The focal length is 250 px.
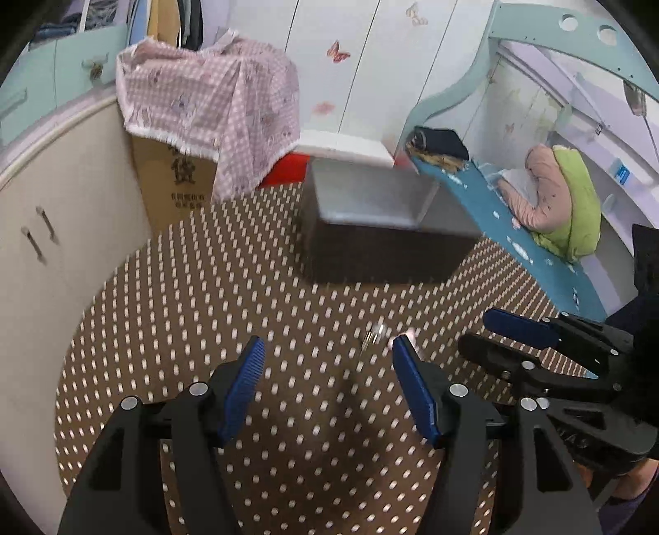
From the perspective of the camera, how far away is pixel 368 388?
16.0 centimetres

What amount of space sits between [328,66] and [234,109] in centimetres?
86.2

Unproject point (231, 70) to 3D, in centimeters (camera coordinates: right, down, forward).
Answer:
(-26.9, -55.7, 48.4)

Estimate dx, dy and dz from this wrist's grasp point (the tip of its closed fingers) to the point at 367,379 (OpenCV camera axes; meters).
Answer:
(0.025, 0.036, 0.033)

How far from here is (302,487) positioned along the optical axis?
0.110 meters

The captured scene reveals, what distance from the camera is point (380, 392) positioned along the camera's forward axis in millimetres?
158

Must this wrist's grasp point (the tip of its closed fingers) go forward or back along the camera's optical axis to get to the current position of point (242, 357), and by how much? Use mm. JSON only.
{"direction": "back", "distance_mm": 34}

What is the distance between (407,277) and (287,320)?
0.358 feet

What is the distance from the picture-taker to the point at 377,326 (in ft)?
0.607

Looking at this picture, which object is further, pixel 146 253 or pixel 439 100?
pixel 439 100

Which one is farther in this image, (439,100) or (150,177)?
(439,100)

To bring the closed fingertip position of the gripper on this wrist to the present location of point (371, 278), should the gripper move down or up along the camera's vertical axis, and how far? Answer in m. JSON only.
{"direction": "up", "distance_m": 0.033}

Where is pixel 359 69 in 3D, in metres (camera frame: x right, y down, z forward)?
(0.157, -1.121, 1.043)

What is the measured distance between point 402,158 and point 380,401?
1.487 meters

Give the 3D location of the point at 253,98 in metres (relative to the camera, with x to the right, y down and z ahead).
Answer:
(-0.235, -0.543, 0.616)

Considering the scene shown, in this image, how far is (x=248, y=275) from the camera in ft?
0.655

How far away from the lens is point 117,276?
166 mm

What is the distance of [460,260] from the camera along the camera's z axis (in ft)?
0.687

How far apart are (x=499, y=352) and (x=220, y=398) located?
14.0 centimetres

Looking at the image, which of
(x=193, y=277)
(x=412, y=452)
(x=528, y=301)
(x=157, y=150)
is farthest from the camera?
(x=157, y=150)

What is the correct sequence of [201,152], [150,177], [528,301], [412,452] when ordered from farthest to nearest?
[150,177], [201,152], [528,301], [412,452]

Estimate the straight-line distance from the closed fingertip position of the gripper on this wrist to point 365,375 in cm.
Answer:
5.5

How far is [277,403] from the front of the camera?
0.467 ft

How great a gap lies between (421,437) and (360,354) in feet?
0.248

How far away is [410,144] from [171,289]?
4.728 ft

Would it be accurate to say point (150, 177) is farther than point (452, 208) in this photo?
Yes

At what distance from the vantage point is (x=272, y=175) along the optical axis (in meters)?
1.174
